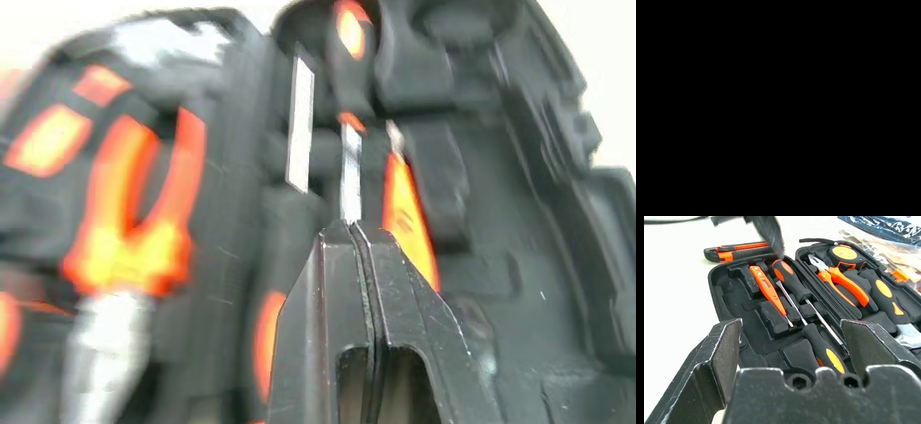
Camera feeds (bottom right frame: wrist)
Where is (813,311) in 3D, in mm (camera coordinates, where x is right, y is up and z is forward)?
(44, 9, 233)

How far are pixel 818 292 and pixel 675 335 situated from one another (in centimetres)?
19.9

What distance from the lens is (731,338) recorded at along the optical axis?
3.20 inches

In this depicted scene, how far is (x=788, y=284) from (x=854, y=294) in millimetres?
105

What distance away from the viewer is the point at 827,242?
1.081ft

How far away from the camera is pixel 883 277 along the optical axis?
0.968 feet

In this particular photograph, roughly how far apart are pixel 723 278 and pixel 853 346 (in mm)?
225

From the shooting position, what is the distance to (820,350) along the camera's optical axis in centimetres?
19.8

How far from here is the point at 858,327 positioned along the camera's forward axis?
83 millimetres

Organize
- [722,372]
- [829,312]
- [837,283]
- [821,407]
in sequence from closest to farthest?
[821,407]
[722,372]
[829,312]
[837,283]

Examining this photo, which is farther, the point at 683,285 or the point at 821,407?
the point at 683,285

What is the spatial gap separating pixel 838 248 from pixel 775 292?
172 millimetres

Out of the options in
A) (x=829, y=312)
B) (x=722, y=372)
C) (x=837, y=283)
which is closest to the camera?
(x=722, y=372)

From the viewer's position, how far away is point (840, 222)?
0.43 meters

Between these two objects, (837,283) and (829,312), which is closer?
(829,312)

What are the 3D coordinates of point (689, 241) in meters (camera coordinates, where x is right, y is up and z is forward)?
(-0.181, 0.149, 0.334)

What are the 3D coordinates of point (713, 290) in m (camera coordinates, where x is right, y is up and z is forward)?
(-0.090, 0.036, 0.226)

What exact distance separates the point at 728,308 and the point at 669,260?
0.520 ft

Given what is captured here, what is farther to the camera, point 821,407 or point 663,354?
point 663,354

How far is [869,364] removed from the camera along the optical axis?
7.5 cm

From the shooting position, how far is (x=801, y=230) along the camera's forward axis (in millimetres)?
420

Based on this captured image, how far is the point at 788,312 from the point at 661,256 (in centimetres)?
25.1

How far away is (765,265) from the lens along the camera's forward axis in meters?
0.28
